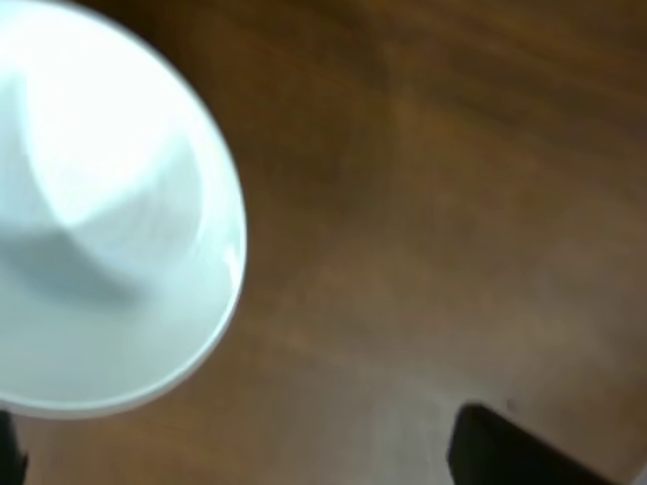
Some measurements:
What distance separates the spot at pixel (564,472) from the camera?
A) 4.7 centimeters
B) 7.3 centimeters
B
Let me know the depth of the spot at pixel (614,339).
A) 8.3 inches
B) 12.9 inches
A
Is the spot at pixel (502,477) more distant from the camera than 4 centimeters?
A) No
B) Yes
B
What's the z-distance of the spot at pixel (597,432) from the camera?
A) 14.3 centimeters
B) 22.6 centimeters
B
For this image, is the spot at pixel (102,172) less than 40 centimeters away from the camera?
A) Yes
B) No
A
